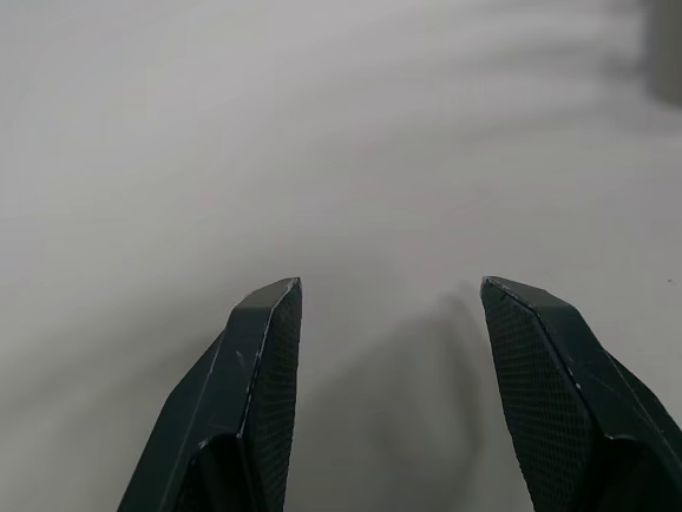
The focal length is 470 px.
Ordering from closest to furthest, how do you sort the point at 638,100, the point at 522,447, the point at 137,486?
the point at 137,486
the point at 522,447
the point at 638,100

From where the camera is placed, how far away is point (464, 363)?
0.11m

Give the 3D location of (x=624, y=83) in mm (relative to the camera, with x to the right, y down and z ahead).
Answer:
(94, -58, 150)

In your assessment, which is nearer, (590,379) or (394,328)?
(590,379)

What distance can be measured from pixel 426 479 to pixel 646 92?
0.14 metres

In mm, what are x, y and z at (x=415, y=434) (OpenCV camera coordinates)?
(16, 39, 101)

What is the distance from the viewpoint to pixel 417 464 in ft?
0.32

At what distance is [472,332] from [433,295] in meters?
0.01

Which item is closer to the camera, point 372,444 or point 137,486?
point 137,486

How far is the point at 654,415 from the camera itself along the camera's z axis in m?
0.06

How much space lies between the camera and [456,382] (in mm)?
104

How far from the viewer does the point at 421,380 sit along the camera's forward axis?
0.11 metres

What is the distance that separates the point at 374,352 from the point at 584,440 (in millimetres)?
58

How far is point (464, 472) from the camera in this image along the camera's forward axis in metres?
0.09

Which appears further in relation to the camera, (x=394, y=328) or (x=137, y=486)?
(x=394, y=328)

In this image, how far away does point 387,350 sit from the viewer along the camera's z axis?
112 mm

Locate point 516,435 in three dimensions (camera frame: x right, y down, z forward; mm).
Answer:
(32, 33, 83)

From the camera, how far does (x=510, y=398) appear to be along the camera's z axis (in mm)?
85

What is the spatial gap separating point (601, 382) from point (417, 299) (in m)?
0.06

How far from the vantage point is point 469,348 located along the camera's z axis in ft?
0.35

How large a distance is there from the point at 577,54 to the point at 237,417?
16.6cm

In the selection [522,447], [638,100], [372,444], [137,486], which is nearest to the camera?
[137,486]
